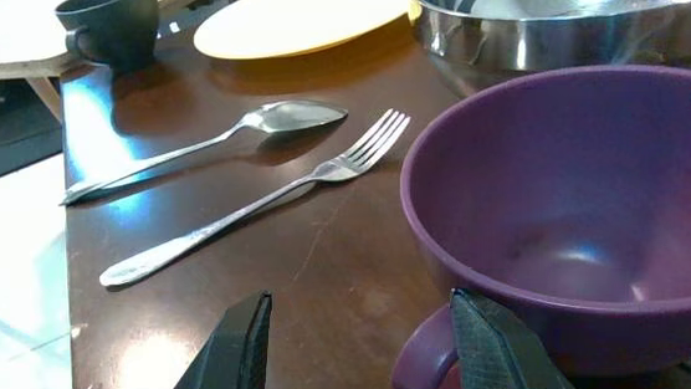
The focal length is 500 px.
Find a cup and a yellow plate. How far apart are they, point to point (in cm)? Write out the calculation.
Cup: pixel (105, 9), depth ≈ 45.8 cm
Yellow plate: pixel (315, 13), depth ≈ 47.4 cm
Gap across the image ≈ 19.4 cm
Depth gap = 47.4 - 45.8 = 1.6 cm
Straight-line distance = √(gap across the image² + depth gap²) = √(19.4² + 1.6²) = 19.5 cm
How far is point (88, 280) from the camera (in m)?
0.26
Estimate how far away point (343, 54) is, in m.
0.40
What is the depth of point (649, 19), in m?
0.18
